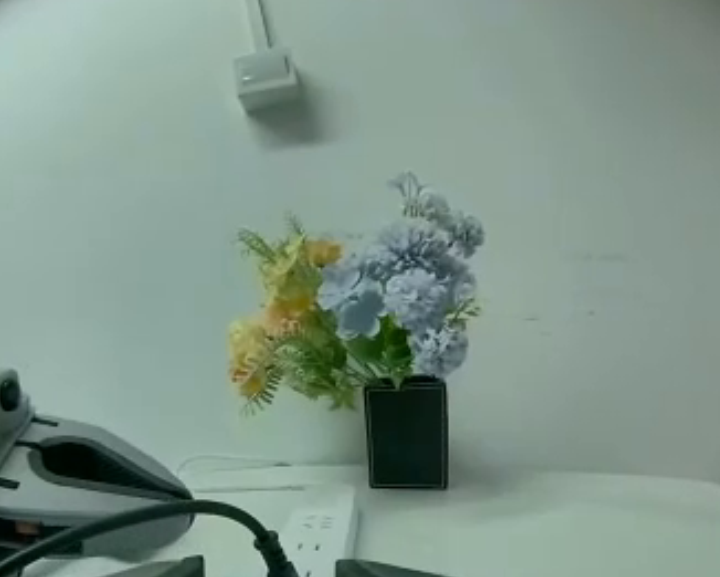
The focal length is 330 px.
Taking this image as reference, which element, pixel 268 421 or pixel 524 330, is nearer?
pixel 268 421

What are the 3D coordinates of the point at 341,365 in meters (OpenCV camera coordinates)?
(-0.018, 0.078, 0.341)

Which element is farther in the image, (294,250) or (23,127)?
(23,127)

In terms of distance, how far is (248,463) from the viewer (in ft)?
1.43

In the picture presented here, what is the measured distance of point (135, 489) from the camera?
123 mm

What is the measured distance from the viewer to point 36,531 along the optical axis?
7.3 cm

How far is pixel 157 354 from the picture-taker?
1.474 ft

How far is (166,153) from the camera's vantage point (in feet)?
1.65

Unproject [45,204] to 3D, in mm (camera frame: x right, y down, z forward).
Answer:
(-563, -206, 470)

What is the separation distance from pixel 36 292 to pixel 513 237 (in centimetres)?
82.1

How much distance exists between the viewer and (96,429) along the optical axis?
0.487ft

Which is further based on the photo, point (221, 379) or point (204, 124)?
point (204, 124)

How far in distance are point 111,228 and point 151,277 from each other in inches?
4.81

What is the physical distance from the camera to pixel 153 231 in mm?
479

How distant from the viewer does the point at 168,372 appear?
446mm

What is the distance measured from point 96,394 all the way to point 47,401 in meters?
0.13

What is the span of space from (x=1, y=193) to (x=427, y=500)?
940 mm

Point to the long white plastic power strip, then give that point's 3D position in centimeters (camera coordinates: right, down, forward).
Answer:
(319, 538), at (-2.1, 18.1, 20.0)
